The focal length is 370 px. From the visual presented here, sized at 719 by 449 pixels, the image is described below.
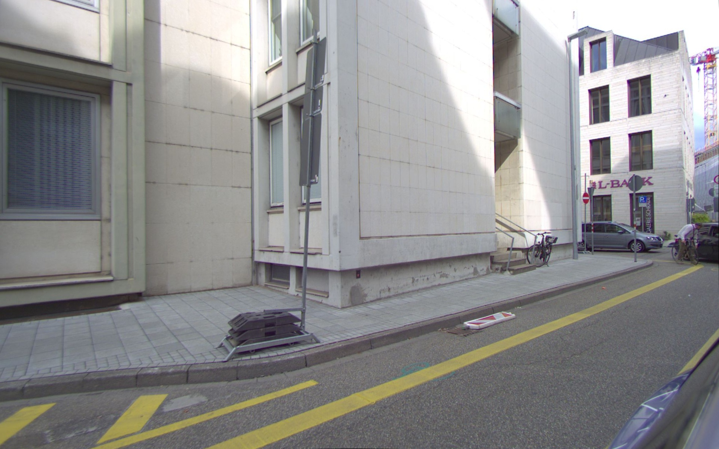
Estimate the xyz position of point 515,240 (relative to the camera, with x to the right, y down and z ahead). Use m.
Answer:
(5.23, 0.63, 12.13)

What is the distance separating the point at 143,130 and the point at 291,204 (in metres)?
3.05

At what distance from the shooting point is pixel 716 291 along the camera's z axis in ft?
26.5

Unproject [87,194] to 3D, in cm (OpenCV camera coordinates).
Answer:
(-490, -46, 681)

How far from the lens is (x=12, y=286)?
228 inches

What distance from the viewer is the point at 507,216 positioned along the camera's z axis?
481 inches

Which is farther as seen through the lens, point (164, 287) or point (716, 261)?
point (716, 261)

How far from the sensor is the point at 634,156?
2609 cm

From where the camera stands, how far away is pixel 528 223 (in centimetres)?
1198

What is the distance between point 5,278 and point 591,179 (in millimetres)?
32072

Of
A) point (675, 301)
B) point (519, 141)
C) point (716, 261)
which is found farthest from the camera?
point (716, 261)

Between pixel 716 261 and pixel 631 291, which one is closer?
pixel 631 291

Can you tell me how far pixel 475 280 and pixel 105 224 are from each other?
318 inches

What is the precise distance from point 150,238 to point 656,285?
1157 cm

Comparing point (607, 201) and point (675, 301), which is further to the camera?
point (607, 201)

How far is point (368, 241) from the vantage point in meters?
6.97

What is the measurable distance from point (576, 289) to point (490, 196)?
3062mm

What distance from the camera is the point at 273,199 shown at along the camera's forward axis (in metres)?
8.75

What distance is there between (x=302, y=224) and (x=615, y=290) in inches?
288

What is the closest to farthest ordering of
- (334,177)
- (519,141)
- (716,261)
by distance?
(334,177), (519,141), (716,261)

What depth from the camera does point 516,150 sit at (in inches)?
477

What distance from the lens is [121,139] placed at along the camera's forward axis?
6762 mm

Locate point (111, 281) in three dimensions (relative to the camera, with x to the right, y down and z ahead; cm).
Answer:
(-433, 104, 660)
